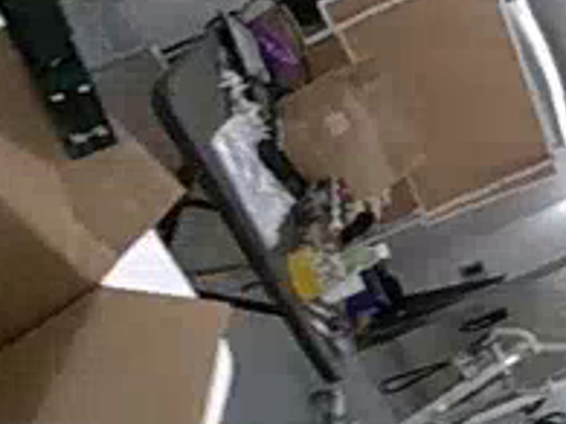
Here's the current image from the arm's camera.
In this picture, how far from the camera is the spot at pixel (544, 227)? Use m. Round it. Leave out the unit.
5.0
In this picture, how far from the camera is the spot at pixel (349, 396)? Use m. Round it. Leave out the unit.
3.9
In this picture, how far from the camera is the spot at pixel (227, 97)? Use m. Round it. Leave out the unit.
1.5
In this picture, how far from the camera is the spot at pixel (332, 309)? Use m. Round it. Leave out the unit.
1.6
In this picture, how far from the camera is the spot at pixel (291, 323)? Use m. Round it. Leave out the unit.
1.4
